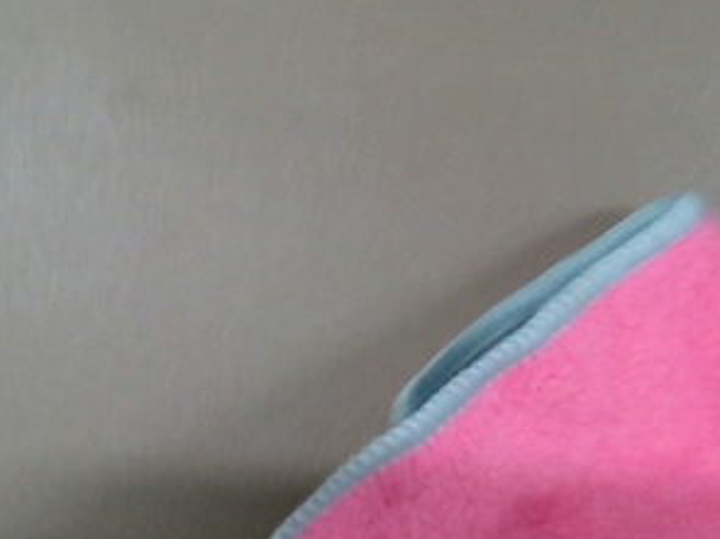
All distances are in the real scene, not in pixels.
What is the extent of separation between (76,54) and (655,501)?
0.159m

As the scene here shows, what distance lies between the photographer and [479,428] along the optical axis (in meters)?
0.193

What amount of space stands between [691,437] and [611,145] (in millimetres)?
68

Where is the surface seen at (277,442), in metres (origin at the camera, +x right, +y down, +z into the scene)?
(-0.019, 0.039, 0.207)

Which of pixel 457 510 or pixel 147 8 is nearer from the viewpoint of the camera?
pixel 457 510

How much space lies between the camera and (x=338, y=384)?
8.27 inches

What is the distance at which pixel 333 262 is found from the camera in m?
0.212

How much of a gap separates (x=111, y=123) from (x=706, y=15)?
0.454 ft

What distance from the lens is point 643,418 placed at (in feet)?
0.672

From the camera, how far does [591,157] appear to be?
0.723 ft

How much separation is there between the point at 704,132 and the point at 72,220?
5.70 inches

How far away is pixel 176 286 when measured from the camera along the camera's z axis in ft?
0.681

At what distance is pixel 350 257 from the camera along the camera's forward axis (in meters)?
0.212

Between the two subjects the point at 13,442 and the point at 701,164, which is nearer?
the point at 13,442

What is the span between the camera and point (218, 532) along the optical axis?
0.671 ft

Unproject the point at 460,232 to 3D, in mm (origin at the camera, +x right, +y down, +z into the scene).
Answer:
(22, -8, 216)

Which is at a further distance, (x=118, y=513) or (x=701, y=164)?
(x=701, y=164)

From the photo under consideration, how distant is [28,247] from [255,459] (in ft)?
0.224

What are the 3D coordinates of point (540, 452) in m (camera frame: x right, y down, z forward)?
(0.037, 0.038, 0.197)

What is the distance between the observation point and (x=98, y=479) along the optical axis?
202 mm

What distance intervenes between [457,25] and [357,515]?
0.112 metres
